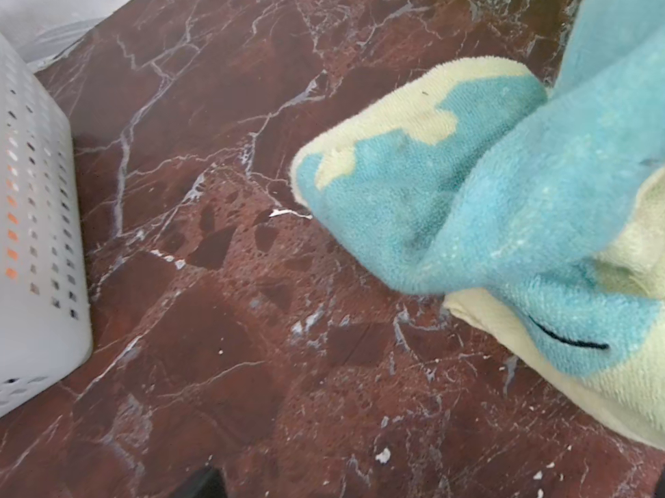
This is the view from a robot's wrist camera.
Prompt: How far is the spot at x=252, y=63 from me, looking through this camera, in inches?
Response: 13 inches.

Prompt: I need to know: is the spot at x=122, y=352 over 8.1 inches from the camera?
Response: Yes.

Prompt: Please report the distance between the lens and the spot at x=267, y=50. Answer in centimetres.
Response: 34 centimetres.

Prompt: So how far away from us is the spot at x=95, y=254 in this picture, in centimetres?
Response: 33 centimetres.

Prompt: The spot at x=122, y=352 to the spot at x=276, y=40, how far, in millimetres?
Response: 211 millimetres.

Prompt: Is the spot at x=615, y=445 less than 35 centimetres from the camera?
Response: Yes.

